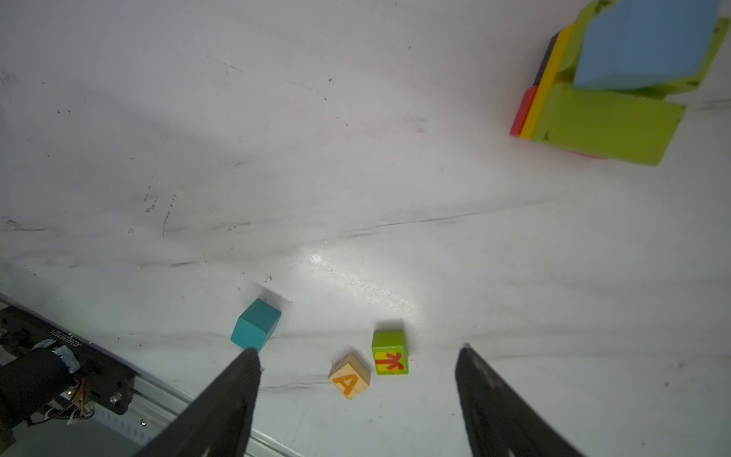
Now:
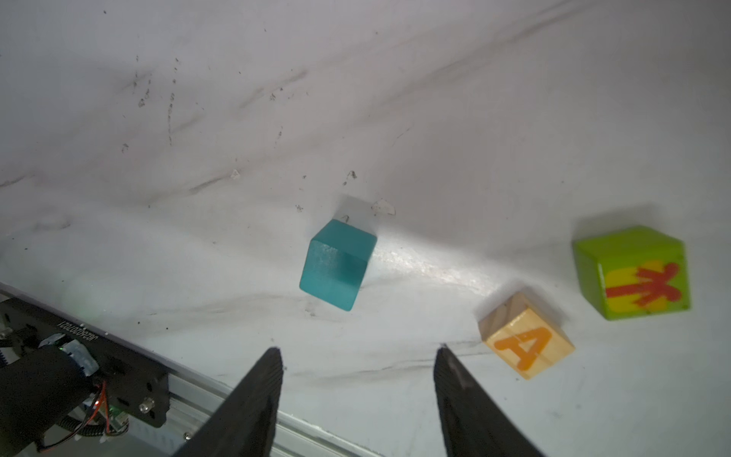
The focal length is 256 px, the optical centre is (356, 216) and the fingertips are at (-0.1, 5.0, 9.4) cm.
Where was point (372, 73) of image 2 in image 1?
[284, 233]
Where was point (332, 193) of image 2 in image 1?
[258, 285]
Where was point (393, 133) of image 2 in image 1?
[292, 263]
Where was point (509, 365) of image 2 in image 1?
[340, 391]
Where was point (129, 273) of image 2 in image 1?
[117, 304]
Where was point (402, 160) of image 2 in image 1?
[296, 277]
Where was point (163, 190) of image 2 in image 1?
[153, 261]
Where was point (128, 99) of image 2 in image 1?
[138, 206]
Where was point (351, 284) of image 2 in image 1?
[263, 336]
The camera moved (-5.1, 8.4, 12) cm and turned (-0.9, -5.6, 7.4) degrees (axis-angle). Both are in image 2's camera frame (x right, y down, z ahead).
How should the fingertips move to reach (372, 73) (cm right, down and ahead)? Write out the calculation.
Match in image 1: (284, 233)
Lens distortion: small
With the camera's turn undone = (284, 233) rotated by (0.9, 5.6, -7.4) degrees = (313, 236)
Parallax in y = 236 - 73 = 163 px
Pixels from centre = 236 - 216 = 20 px
Depth = (focal length * move down - pixels from centre * move ahead) / parallax = (256 * 8.4 - 20 * 12) / 163 = (2150.4 - 240) / 163 = 1910.4 / 163 = 11.7 cm
Right of the camera ~ 0.7 cm
Down from the camera ~ -6.1 cm
Offset = (right, down, depth) - fingertips = (0.7, -6.1, 11.7) - (-0.1, 5.0, 9.4) = (0.8, -11.1, 2.3) cm
Between the fingers? no
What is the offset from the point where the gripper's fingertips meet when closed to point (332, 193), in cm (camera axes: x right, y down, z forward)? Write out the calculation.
Match in image 1: (258, 285)
Lens distortion: small, but non-square pixels can throw off triangulation
Depth by eye ~ 14.8 cm
Right of the camera = (x - centre x) * depth / focal length = (332 - 356) * 14.8 / 256 = -1.4 cm
Down from the camera = (y - centre y) * depth / focal length = (193 - 216) * 14.8 / 256 = -1.3 cm
Offset = (right, down, depth) - fingertips = (-1.4, -1.3, 14.8) - (-0.1, 5.0, 9.4) = (-1.3, -6.3, 5.4) cm
Between the fingers? no
